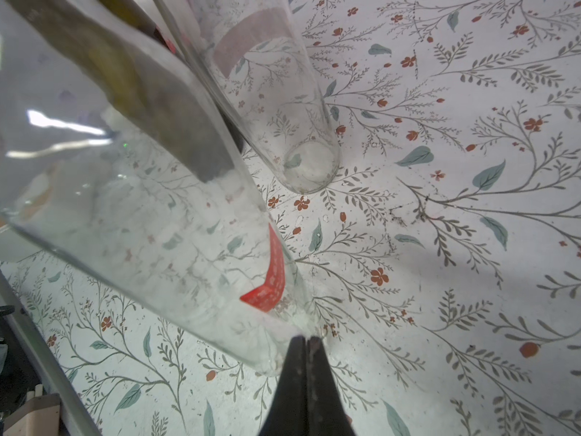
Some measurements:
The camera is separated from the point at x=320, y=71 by 33 cm.
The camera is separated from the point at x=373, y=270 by 21 cm.
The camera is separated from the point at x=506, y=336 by 16 cm.
